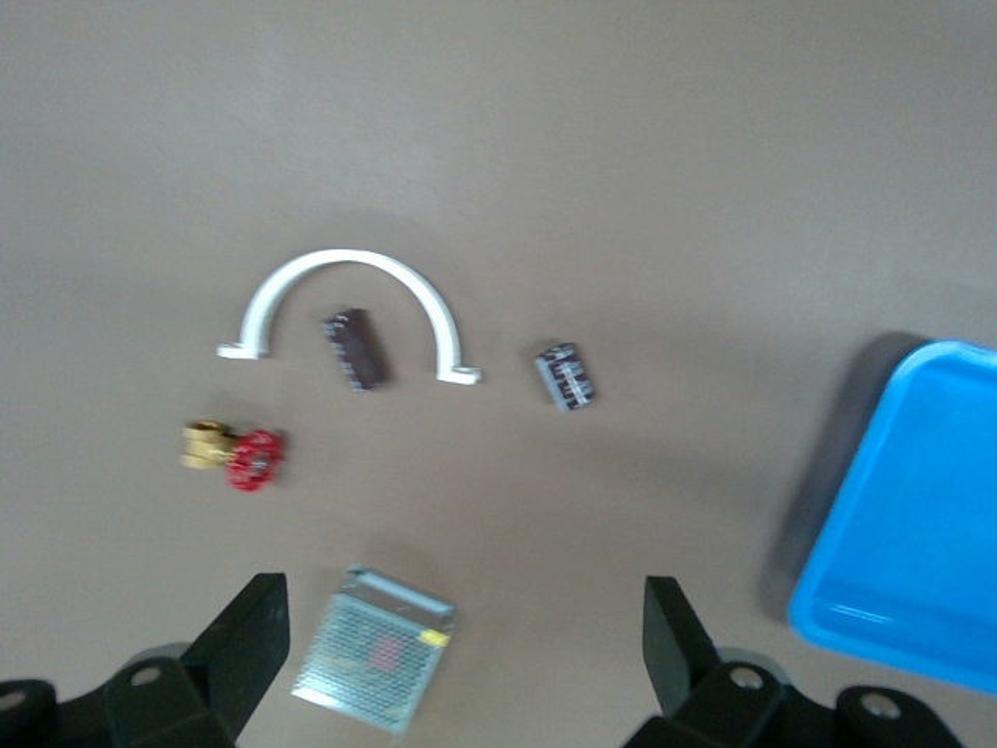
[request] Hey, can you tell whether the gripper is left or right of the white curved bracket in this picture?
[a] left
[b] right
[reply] b
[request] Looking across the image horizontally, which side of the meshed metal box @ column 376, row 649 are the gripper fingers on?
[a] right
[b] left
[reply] a
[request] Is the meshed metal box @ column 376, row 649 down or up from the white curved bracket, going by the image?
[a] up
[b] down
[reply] b
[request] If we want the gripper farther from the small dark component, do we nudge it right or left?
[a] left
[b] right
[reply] b
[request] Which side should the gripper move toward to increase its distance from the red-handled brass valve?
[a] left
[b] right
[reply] b
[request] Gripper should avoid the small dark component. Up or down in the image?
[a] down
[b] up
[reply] a
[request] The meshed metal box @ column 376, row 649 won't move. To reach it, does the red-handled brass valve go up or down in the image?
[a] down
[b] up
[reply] a
